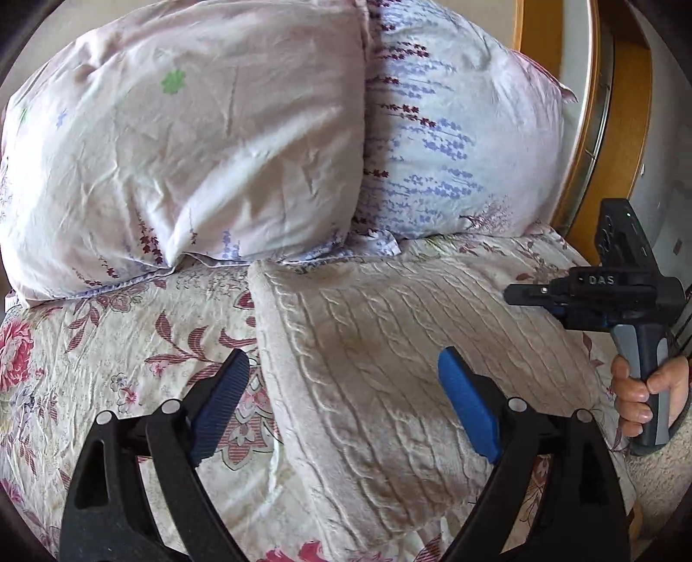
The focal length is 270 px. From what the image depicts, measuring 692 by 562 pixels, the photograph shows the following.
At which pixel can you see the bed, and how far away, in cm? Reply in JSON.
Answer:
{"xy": [130, 346], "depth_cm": 17.6}

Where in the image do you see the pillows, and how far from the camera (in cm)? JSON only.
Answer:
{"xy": [195, 143], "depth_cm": 17.2}

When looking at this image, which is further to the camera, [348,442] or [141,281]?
[141,281]

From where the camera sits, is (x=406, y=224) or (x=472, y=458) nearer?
(x=472, y=458)

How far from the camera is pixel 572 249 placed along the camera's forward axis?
0.468 m

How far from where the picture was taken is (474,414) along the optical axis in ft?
0.245

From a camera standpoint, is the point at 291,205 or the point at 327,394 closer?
the point at 327,394

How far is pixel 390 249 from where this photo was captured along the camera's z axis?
0.328 m

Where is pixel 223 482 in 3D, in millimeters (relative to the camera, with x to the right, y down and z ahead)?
(-74, 122, 116)

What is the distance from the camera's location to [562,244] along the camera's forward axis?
0.476 metres

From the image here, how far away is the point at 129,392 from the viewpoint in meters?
0.146

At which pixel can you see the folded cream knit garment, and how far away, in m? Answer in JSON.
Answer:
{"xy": [389, 346], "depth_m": 0.156}

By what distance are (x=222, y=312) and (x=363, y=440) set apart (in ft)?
0.581

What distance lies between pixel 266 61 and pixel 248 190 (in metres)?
0.120

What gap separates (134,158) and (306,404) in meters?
0.227

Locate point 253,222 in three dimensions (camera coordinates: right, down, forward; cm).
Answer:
(-8.4, -5.5, 23.1)

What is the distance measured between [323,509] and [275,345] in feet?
0.311

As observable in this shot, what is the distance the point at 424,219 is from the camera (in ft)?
1.088

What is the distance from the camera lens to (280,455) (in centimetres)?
13.7

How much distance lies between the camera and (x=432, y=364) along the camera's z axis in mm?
148
